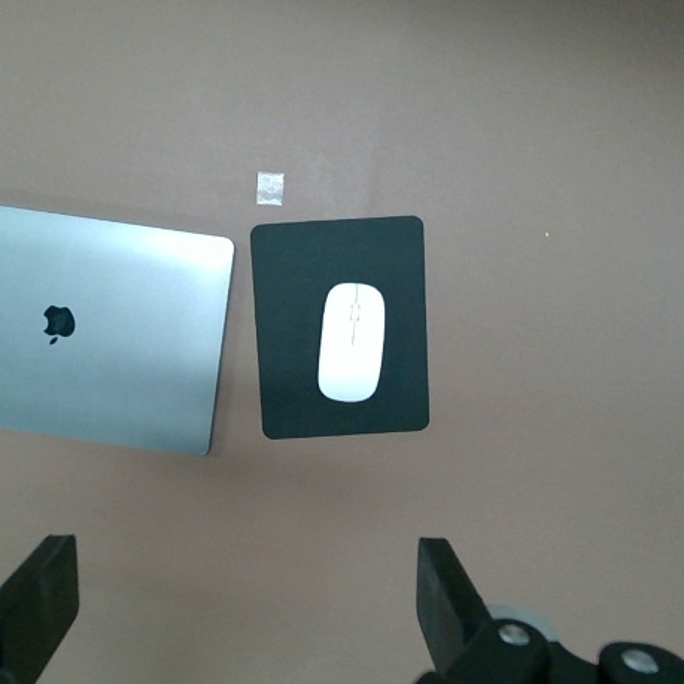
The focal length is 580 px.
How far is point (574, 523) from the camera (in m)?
0.580
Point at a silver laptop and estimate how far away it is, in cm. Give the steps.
Pixel: (60, 325)
Opposite edges: (44, 432), (74, 217)
Span in pixels = √((74 − 44)² + (432 − 217)²) = 217 px
Actual span ≈ 20.9 cm
Depth = focal length × actual span ÷ span in pixels = 580 × 20.9 ÷ 217 = 55.9 cm
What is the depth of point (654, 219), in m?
0.545
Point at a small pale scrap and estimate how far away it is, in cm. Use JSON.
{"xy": [268, 181], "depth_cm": 53.9}
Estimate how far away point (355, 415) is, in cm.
56.4
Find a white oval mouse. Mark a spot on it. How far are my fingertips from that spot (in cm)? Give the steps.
Where the fingertips would meet: at (248, 551), depth ≈ 16.4 cm
White oval mouse: at (355, 310), depth ≈ 55.1 cm
Forward = object depth − fingertip depth = 55.1 − 16.4 = 38.7 cm
Right of the fingertips ≈ 7.7 cm
Down from the fingertips ≈ -8.3 cm
Straight-line distance = √(forward² + right² + down²) = √(38.7² + 7.7² + (-8.3)²) = 40.3 cm
